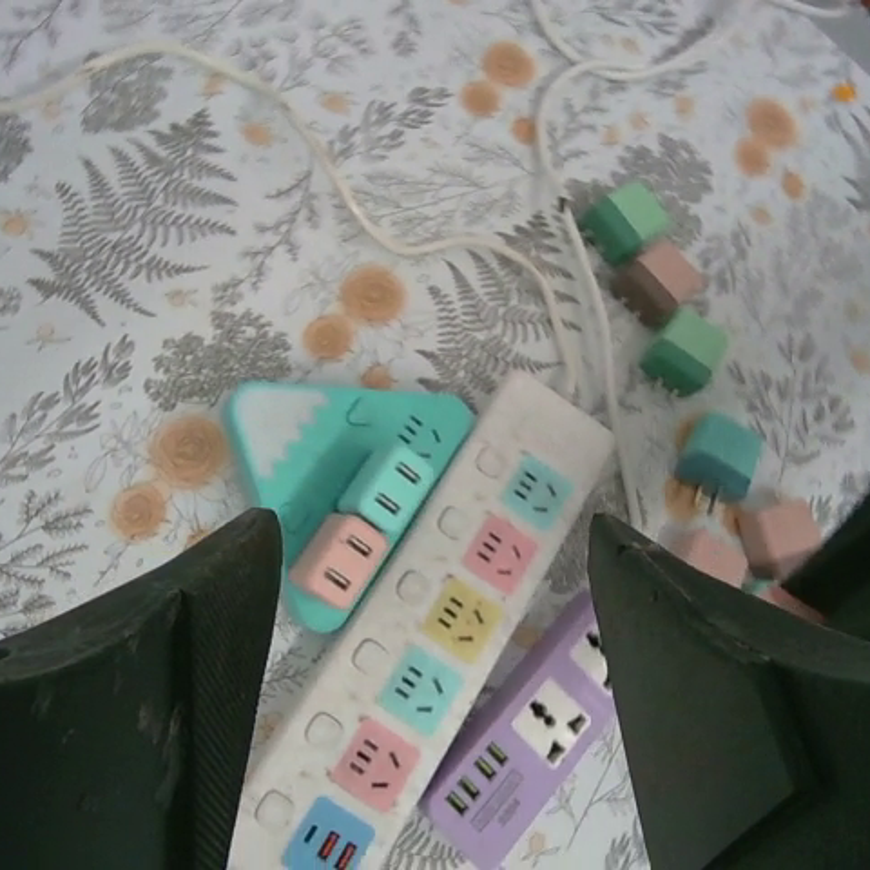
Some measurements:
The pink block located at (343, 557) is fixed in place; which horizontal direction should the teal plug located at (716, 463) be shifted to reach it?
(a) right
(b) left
(b) left
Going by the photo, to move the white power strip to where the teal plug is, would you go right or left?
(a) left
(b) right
(b) right
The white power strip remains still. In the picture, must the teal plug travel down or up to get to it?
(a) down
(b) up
(a) down
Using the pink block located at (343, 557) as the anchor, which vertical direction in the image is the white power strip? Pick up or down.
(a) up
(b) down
(b) down
